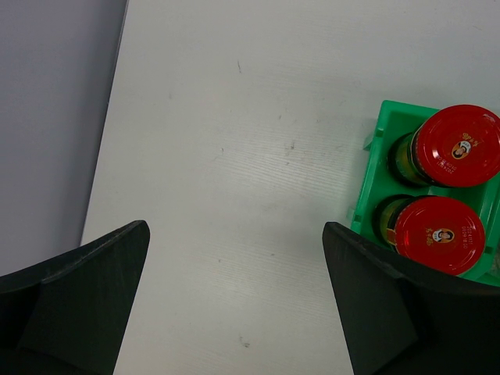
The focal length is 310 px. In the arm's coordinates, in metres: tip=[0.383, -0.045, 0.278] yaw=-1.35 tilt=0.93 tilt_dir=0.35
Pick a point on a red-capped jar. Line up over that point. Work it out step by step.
Red-capped jar: at (454, 150)
Where the gripper would land: (278, 212)
Error right in the image ~ 0.151 m
Error up in the image ~ 0.054 m
Image right, in the arm's axes = (cos(yaw), sin(yaw)) = (cos(-1.35), sin(-1.35)) = (0.219, -0.976)
Image up, in the arm's axes = (-sin(yaw), cos(yaw)) = (0.976, 0.219)
Move = error right * image right + error up * image up = 0.151 * (0.219, -0.976) + 0.054 * (0.976, 0.219) = (0.086, -0.136) m
Goal = tip + move = (0.383, -0.045) + (0.086, -0.136) = (0.469, -0.181) m
Distance to move = sqrt(0.086**2 + (-0.136)**2) = 0.161 m
Lined up already (within 0.02 m)? 0.161 >= 0.02, so no
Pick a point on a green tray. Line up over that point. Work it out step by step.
Green tray: at (400, 119)
Where the gripper would land: (278, 212)
Error right in the image ~ 0.130 m
Error up in the image ~ 0.098 m
Image right, in the arm's axes = (cos(yaw), sin(yaw)) = (cos(-1.35), sin(-1.35)) = (0.219, -0.976)
Image up, in the arm's axes = (-sin(yaw), cos(yaw)) = (0.976, 0.219)
Move = error right * image right + error up * image up = 0.130 * (0.219, -0.976) + 0.098 * (0.976, 0.219) = (0.124, -0.105) m
Goal = tip + move = (0.383, -0.045) + (0.124, -0.105) = (0.507, -0.150) m
Distance to move = sqrt(0.124**2 + (-0.105)**2) = 0.162 m
Lined up already (within 0.02 m)? 0.162 >= 0.02, so no
